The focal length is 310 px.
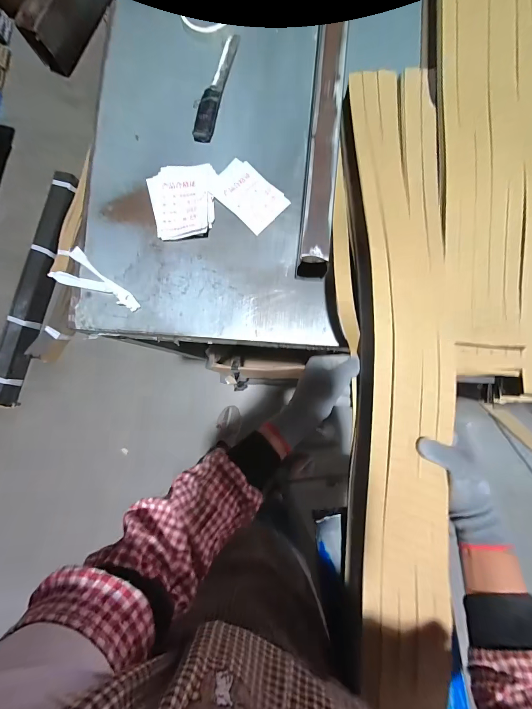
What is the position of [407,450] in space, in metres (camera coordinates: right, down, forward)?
(0.165, 0.112, 0.364)

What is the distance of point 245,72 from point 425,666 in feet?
2.881

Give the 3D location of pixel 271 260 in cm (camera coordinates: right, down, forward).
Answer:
(0.9, -14.9, 49.8)

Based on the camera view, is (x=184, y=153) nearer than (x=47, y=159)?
Yes

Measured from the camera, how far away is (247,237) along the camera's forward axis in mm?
501

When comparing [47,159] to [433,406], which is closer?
[433,406]

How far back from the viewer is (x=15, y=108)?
1.510 m

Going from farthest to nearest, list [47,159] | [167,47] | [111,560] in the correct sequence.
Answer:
1. [47,159]
2. [167,47]
3. [111,560]

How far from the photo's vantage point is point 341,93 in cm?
43.3

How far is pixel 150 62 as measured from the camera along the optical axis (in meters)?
0.531

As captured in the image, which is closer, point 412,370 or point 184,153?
point 412,370

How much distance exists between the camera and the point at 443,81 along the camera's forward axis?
1.448 feet

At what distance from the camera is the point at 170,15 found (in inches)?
21.13

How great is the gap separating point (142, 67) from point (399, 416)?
2.246 ft

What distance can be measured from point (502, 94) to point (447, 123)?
0.286ft

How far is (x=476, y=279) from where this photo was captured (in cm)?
41.1

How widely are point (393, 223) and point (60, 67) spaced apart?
23.79 inches

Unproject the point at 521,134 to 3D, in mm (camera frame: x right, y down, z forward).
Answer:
(347, -299, 425)

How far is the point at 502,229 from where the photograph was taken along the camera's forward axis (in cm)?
40.9

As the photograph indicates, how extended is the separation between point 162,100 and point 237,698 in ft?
2.411

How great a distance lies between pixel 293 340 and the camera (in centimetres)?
49.0

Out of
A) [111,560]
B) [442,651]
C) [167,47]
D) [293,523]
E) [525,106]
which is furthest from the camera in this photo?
[293,523]

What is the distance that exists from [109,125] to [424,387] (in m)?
0.637
